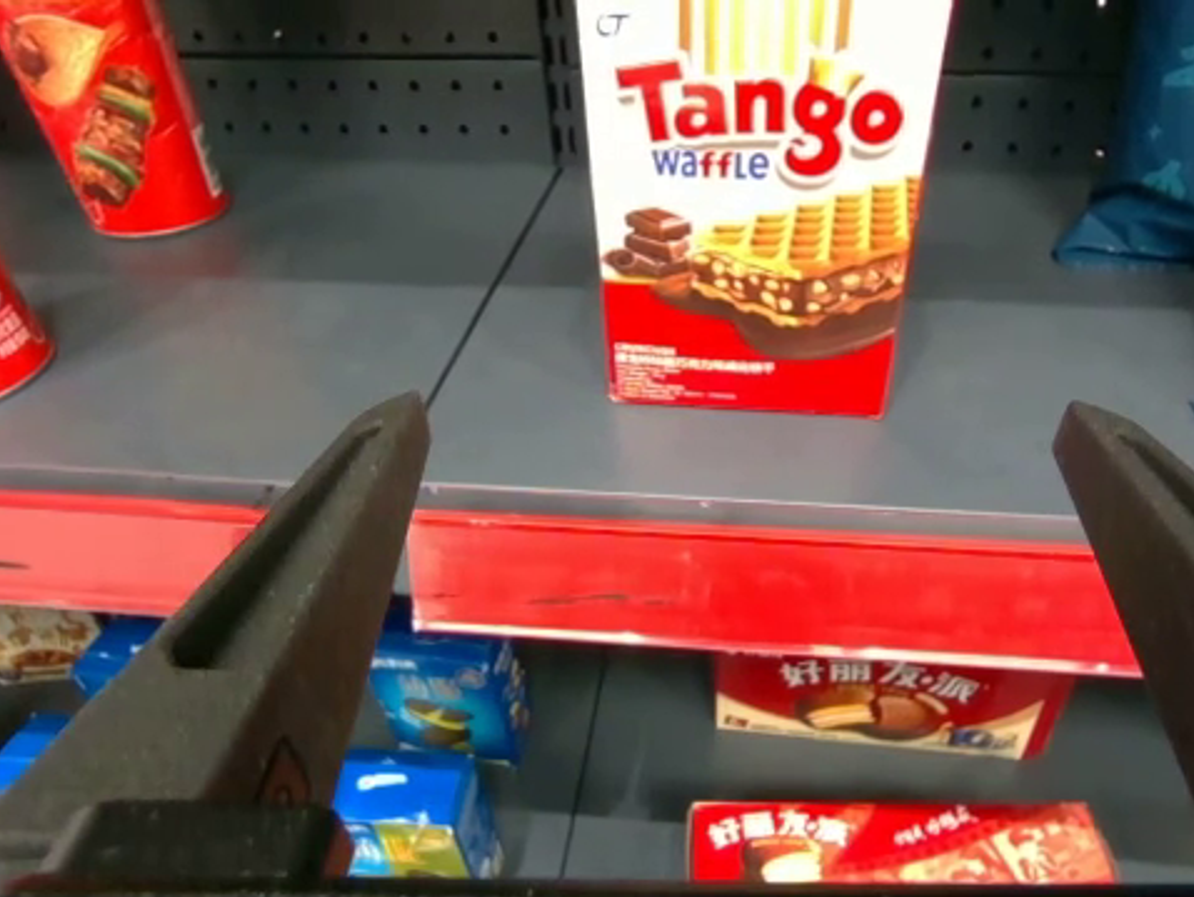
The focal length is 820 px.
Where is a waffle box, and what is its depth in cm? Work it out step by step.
Location: (755, 203)
Endpoints: (593, 208), (920, 208)
Apparent size = 920 − 593 = 327 px
Real size ≈ 10.9 cm
Depth = focal length × real size ÷ apparent size = 820 × 10.9 ÷ 327 = 27.3 cm
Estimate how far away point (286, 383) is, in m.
0.321
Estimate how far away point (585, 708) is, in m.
0.677
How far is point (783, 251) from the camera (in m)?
0.279
